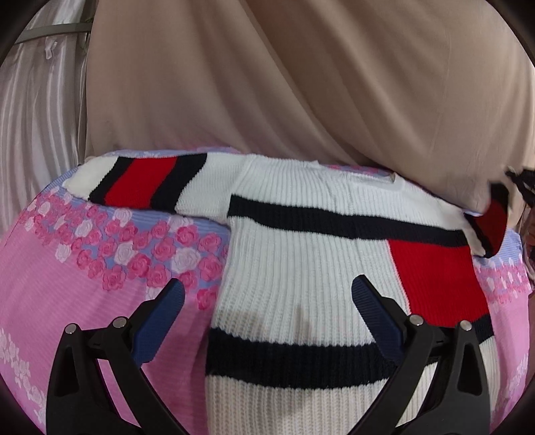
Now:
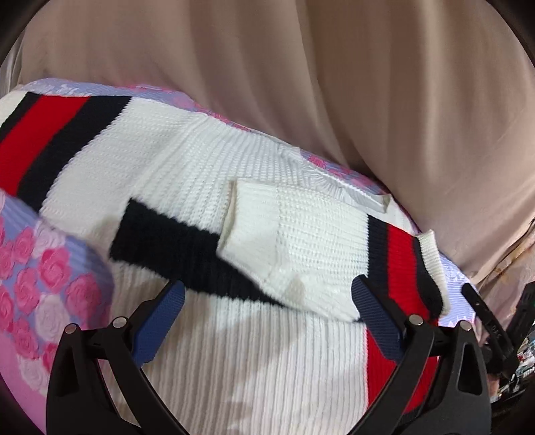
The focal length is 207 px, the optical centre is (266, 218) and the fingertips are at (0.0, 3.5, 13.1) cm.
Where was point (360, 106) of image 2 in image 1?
[343, 119]
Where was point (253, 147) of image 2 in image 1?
[286, 165]
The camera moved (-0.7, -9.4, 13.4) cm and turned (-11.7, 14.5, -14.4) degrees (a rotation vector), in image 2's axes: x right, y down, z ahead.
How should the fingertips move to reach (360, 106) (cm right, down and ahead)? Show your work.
Same point in image 1: (343, 119)
Lens distortion: too large to triangulate
Depth ≈ 24.7 cm
Right of the camera ≈ 13.8 cm
Down from the camera ≈ -16.4 cm
Offset = (right, down, depth) - fingertips = (13.8, -16.4, 24.7) - (0.0, 3.5, 13.1) = (13.8, -19.9, 11.6) cm
Would closing now pinch that exact spot? no
